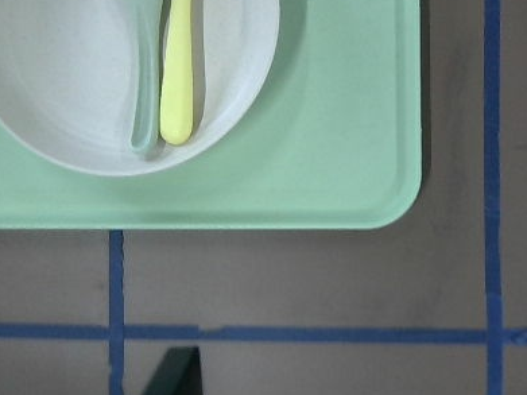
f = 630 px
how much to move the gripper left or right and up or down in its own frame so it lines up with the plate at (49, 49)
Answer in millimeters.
Left 205 millimeters and up 86 millimeters.
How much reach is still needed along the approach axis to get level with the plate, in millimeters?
257 millimeters.
